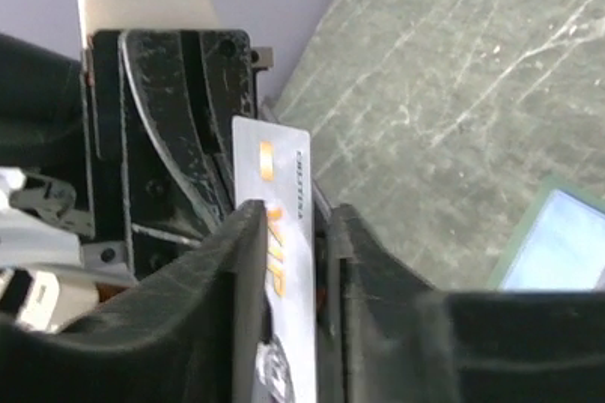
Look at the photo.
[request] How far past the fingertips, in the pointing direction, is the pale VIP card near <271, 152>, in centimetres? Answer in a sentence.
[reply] The fingertips would draw even with the pale VIP card near <271, 152> after a forward move of 2.1 centimetres.
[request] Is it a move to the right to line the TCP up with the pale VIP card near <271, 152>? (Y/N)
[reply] N
